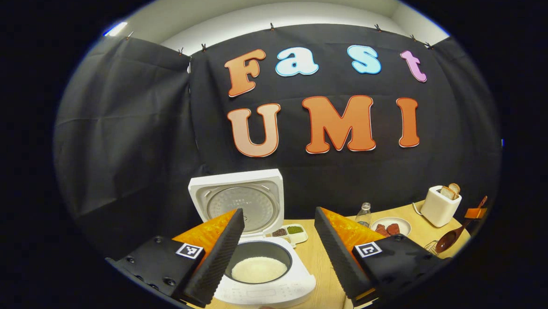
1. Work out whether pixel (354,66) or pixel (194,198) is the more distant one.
Pixel (354,66).
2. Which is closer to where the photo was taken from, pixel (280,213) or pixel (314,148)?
Pixel (280,213).
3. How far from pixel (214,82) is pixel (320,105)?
Around 0.738 m.
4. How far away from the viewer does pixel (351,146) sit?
Around 0.687 m.
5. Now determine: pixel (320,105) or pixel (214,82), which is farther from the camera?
Pixel (214,82).
